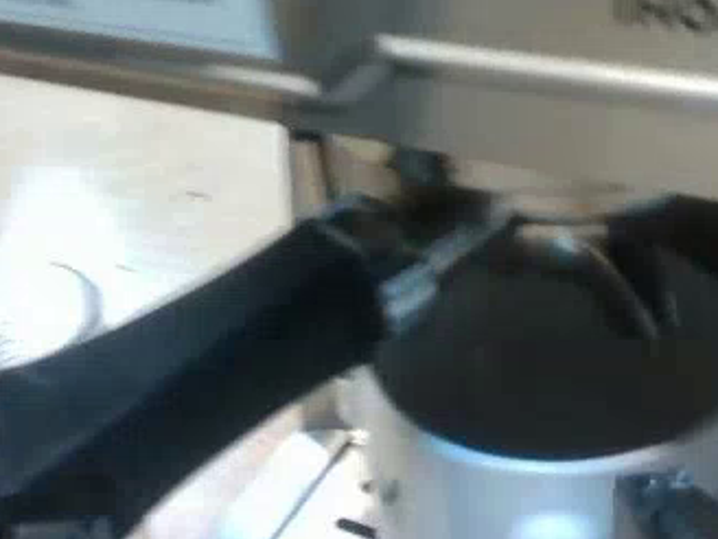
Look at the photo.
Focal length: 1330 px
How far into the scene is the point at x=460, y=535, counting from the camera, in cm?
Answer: 25.5 centimeters
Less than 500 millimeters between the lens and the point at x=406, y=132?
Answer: yep
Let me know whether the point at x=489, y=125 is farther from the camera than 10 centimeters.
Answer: yep
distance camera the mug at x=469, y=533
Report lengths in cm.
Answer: 25.3 centimeters
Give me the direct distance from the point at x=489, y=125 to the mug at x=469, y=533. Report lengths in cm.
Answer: 10.2 centimeters
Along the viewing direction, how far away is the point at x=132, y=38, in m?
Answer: 0.200 meters
